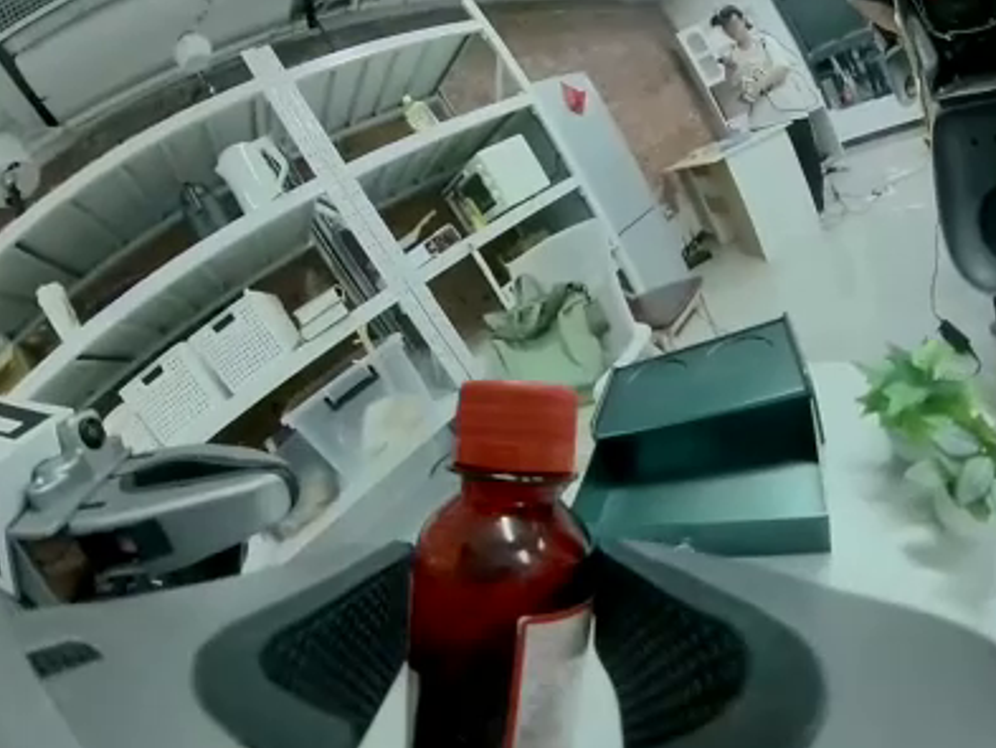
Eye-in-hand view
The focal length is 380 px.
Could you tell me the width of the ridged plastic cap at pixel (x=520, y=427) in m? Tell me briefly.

Approximately 0.032 meters.

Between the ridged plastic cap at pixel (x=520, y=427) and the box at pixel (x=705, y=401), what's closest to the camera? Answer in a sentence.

Pretty sure it's the ridged plastic cap.

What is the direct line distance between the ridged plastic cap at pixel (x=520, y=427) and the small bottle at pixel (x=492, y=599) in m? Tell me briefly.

Close to 0.045 meters.

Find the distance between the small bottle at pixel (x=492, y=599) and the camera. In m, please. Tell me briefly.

Maybe 0.088 meters.

